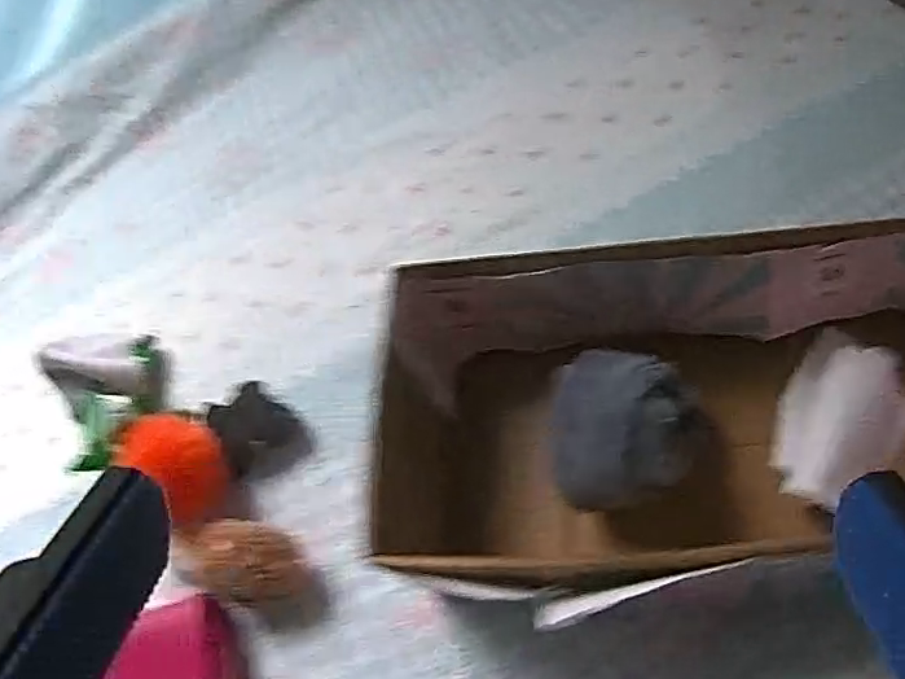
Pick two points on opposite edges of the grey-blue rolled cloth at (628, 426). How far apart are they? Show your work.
Real size ≈ 8.2 cm
Edges: (628, 351), (628, 506)
Apparent size = 506 - 351 = 155 px
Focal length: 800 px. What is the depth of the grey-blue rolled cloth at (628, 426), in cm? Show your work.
Distance = focal length × real size / apparent size = 800 × 8.2 / 155 = 42.3 cm
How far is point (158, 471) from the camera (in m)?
0.453
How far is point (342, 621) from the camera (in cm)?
43.3
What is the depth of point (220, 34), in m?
0.726
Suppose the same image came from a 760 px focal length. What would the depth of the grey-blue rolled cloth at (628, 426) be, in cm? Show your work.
Distance = focal length × real size / apparent size = 760 × 8.2 / 155 = 40.2 cm
